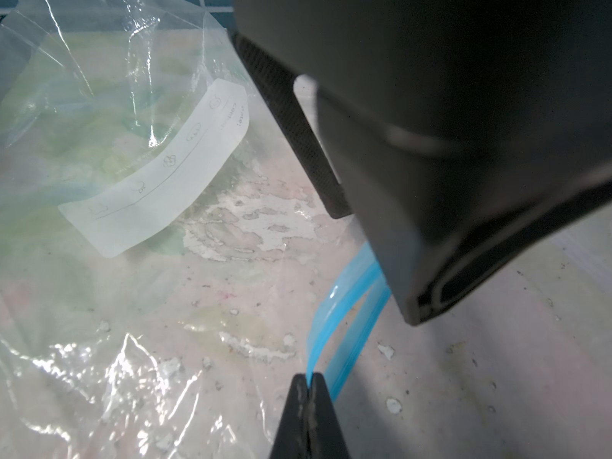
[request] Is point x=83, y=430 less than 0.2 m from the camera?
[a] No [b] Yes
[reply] [b] Yes
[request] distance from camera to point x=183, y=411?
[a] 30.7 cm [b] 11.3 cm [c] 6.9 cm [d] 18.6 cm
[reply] [b] 11.3 cm
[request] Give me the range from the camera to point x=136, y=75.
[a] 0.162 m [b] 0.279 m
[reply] [b] 0.279 m
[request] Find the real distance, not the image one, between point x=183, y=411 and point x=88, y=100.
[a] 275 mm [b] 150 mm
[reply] [a] 275 mm
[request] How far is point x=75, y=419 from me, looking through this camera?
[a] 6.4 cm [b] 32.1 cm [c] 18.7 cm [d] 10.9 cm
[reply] [d] 10.9 cm
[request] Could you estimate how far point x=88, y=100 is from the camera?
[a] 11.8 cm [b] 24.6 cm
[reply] [b] 24.6 cm
